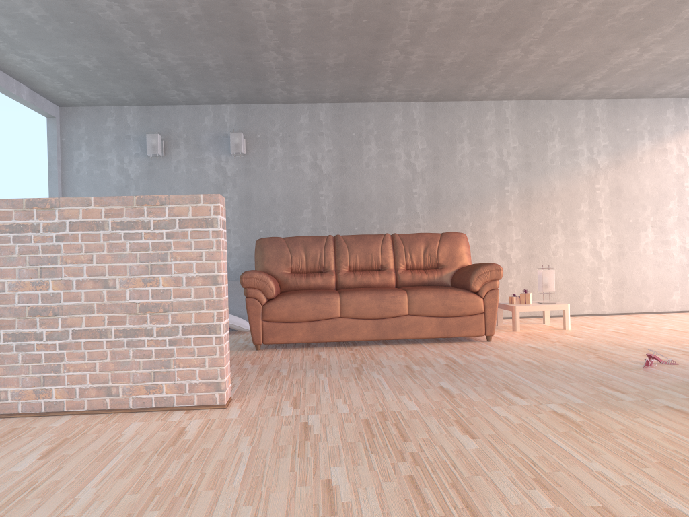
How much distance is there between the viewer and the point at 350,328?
4.89m

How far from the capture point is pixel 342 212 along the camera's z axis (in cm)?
664

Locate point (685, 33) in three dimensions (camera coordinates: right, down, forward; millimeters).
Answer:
(2761, -1824, 4835)

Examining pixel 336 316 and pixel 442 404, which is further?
pixel 336 316

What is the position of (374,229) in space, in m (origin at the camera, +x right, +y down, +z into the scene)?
(0.33, -0.32, 6.66)

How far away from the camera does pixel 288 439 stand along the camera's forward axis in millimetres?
2380

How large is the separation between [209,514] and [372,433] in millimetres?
891

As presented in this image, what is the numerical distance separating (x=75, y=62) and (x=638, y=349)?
200 inches

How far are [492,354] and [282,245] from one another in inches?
88.7

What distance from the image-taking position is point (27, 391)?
2882 mm

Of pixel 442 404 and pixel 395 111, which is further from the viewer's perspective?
pixel 395 111

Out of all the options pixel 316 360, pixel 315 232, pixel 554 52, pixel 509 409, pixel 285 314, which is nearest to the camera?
pixel 509 409

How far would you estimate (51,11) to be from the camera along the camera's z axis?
4080 mm

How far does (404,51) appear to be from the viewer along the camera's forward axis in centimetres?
506

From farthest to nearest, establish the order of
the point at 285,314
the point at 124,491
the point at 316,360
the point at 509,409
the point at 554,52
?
the point at 554,52
the point at 285,314
the point at 316,360
the point at 509,409
the point at 124,491

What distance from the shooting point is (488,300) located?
16.3 ft

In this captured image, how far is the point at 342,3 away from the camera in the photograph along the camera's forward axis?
160 inches

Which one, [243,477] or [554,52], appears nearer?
[243,477]

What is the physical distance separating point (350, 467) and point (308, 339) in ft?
9.34

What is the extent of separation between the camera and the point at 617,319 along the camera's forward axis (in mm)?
6367

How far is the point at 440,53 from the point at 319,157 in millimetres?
1961

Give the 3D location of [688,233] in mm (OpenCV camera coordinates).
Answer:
(3964, -283, 6872)

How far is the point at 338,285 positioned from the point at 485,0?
8.70 ft
